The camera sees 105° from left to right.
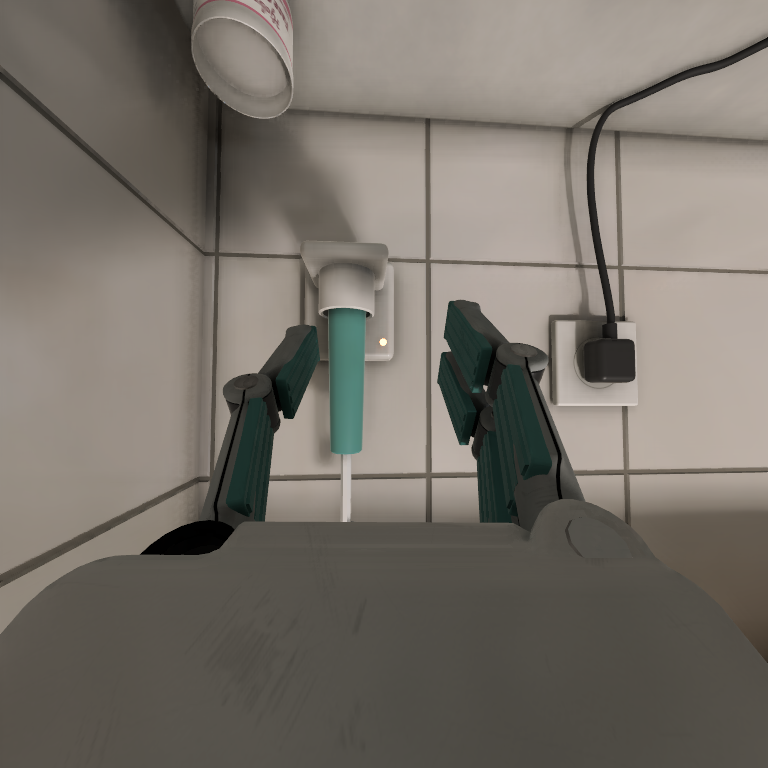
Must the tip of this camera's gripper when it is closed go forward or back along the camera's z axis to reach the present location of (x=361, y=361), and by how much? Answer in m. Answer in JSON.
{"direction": "forward", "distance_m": 0.083}

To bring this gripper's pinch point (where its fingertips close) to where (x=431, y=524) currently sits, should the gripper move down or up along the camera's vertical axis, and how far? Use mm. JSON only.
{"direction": "down", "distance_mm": 33}

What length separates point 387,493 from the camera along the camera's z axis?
0.273 meters

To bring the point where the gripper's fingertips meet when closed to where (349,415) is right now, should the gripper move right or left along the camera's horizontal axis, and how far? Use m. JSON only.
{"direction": "left", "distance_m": 0.023}

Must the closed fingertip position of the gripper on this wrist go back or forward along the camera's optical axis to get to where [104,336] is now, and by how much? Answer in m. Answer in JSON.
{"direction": "forward", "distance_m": 0.037}

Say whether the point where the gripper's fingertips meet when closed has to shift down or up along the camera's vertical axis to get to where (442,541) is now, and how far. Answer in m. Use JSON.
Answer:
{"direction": "down", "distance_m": 0.034}

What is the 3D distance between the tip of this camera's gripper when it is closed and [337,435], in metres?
0.096

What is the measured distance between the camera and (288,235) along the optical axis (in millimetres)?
276

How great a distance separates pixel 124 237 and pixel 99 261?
0.028 meters

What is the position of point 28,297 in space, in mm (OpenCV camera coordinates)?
(-158, -38, 129)

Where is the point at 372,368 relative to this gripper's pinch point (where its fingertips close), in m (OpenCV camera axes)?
(-0.009, -0.004, 0.147)

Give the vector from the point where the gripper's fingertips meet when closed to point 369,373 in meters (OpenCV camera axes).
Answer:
(-0.012, 0.001, 0.146)

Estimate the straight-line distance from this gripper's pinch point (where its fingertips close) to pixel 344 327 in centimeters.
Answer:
8.7

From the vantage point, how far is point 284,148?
0.279 metres

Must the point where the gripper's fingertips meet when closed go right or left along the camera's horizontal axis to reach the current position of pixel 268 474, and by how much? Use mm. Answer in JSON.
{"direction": "left", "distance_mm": 32}

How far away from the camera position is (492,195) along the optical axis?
29.1cm

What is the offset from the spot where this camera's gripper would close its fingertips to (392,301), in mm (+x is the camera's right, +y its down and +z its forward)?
(9, -64, 132)

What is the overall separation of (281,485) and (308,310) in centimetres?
16.1

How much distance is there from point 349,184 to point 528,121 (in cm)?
18.9

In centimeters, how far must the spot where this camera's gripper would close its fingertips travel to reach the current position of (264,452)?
6.5
